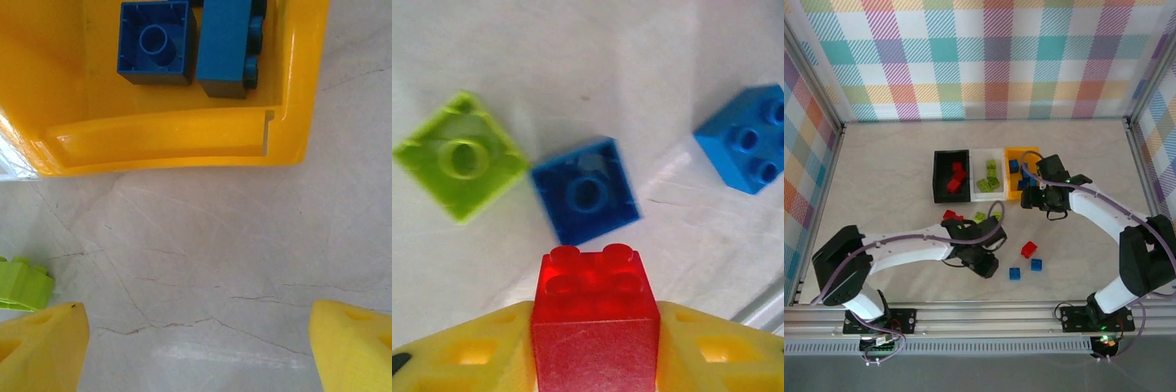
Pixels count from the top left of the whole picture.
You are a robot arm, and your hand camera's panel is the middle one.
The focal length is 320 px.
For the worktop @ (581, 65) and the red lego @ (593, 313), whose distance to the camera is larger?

Between the worktop @ (581, 65) and the red lego @ (593, 313), the more distant from the lens is the worktop.

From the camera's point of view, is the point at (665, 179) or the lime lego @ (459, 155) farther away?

Of the pair the lime lego @ (459, 155) and the point at (665, 179), the one farther out is the point at (665, 179).

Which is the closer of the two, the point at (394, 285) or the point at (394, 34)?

Between the point at (394, 34) and the point at (394, 285), the nearer to the camera turns out to be the point at (394, 34).

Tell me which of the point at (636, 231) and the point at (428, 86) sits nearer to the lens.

In the comparison between the point at (636, 231) and the point at (428, 86), the closer to the camera is the point at (428, 86).

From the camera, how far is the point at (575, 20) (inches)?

The distance between the lens and the point at (575, 20) is 4.7 in.

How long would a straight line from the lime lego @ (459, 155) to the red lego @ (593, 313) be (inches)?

The real-world distance between the lime lego @ (459, 155) and the red lego @ (593, 313) is approximately 2.6 in.

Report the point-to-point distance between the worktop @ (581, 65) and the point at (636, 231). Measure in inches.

Going straight from the worktop @ (581, 65) to the point at (636, 231) covers 2.9 in.

